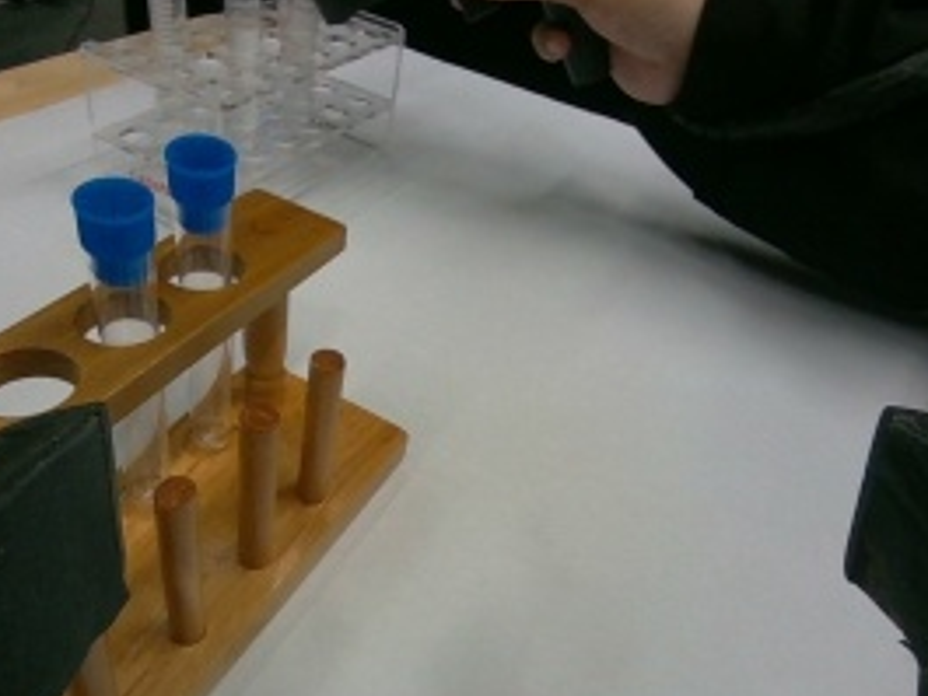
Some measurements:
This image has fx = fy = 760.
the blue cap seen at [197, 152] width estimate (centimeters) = 1.4
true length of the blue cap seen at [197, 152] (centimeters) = 2.3
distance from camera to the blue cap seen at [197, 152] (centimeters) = 17.9
